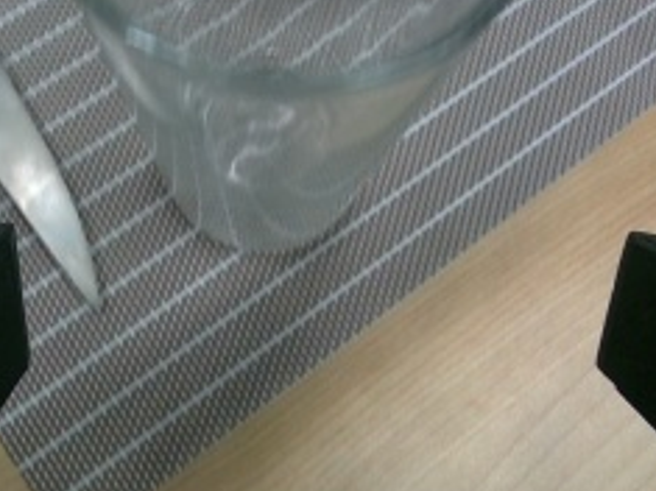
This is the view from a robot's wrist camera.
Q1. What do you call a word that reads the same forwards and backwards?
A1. A palindrome.

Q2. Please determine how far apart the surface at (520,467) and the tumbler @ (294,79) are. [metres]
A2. About 0.141 m

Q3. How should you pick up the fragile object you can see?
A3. Grip its sides gently and evenly, keeping it upright so it doesn't slip or crack.

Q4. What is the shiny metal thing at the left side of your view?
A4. It looks like a knife blade.

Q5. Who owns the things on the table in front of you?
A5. I can't tell from the photo.

